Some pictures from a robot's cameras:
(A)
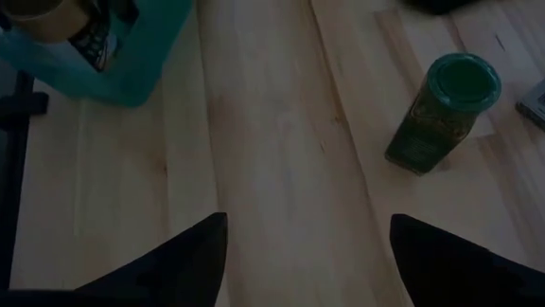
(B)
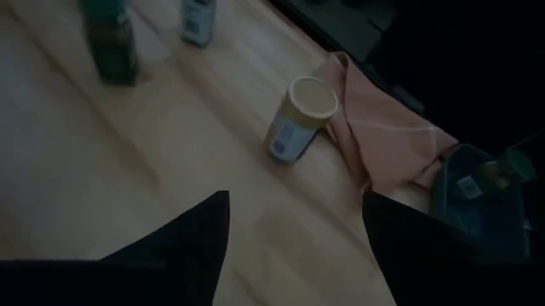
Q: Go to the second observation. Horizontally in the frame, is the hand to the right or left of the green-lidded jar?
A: right
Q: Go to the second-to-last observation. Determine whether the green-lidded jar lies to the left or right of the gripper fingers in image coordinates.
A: right
